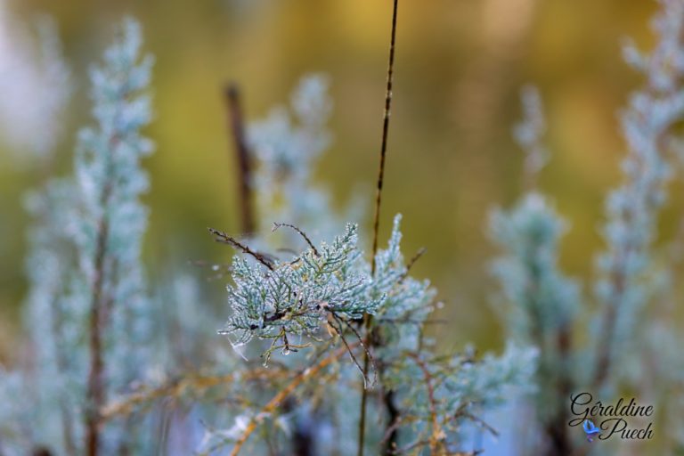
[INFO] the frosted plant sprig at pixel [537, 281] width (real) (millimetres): 43
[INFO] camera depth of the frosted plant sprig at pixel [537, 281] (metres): 0.553
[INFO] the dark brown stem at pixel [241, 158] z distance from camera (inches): 19.7
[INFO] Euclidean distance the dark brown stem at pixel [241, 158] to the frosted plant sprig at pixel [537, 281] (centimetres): 19.0
